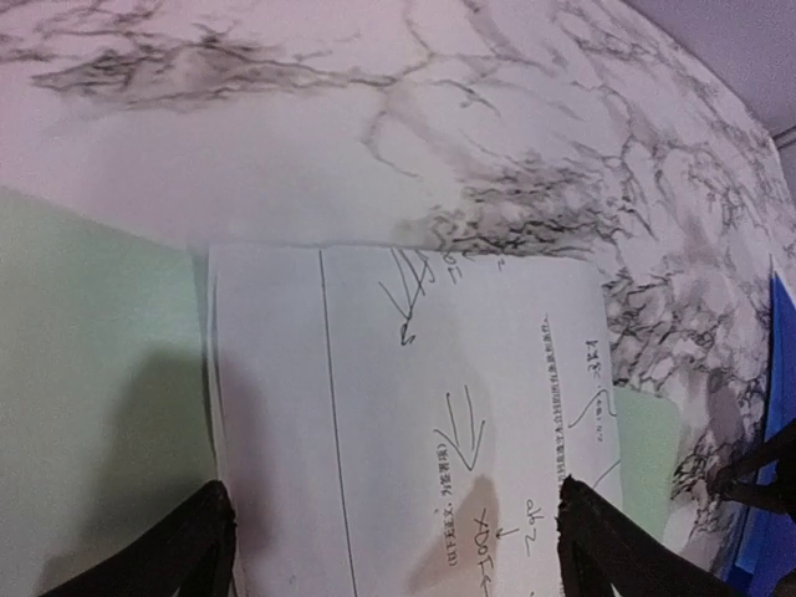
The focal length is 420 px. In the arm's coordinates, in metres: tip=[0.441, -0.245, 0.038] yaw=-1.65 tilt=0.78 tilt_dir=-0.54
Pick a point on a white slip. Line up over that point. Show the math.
White slip: pixel (409, 409)
Spot straight below the gripper: (370, 496)
Offset right in the picture ≈ 0.011 m
Offset up in the picture ≈ 0.025 m
Picture right, in the arm's axes = (cos(yaw), sin(yaw)) = (cos(-1.65), sin(-1.65)) = (-0.079, -0.997)
Picture up, in the arm's axes = (-sin(yaw), cos(yaw)) = (0.997, -0.079)
Move = offset right × picture right + offset up × picture up = 0.011 × (-0.079, -0.997) + 0.025 × (0.997, -0.079) = (0.024, -0.013) m
Goal = tip + move = (0.441, -0.245) + (0.024, -0.013) = (0.465, -0.258) m
Distance to move = √(0.024² + (-0.013)²) = 0.027 m
Already lined up (within 0.02 m)? 0.027 ≥ 0.02, so no
